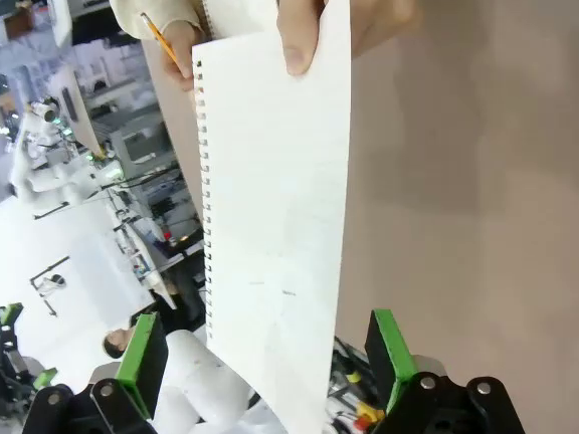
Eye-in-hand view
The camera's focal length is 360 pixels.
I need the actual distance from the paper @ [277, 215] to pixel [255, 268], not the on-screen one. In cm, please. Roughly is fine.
4 cm
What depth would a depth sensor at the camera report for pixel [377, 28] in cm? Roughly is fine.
17 cm
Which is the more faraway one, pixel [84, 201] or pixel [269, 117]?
Pixel [84, 201]
